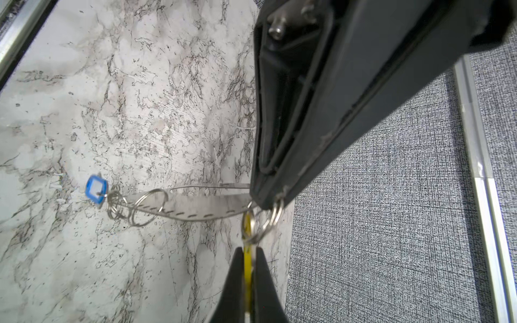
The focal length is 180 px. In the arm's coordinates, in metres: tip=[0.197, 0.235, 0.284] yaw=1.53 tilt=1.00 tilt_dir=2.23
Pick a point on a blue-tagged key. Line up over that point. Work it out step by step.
Blue-tagged key: pixel (95, 191)
Where the gripper would land: (108, 206)
Offset right in the picture ≈ -0.014 m
Offset up in the picture ≈ 0.020 m
Picture right, in the arm's axes = (cos(yaw), sin(yaw)) = (cos(1.53), sin(1.53)) = (0.041, 0.999)
Picture up, in the arm's axes = (-sin(yaw), cos(yaw)) = (-0.999, 0.041)
Move = offset right × picture right + offset up × picture up = -0.014 × (0.041, 0.999) + 0.020 × (-0.999, 0.041) = (-0.021, -0.013) m
Goal = tip + move = (0.197, 0.235) + (-0.021, -0.013) = (0.176, 0.222) m
Distance to move = √((-0.021)² + (-0.013)²) = 0.025 m
Lined up to begin with (within 0.02 m)? 0.025 ≥ 0.02, so no
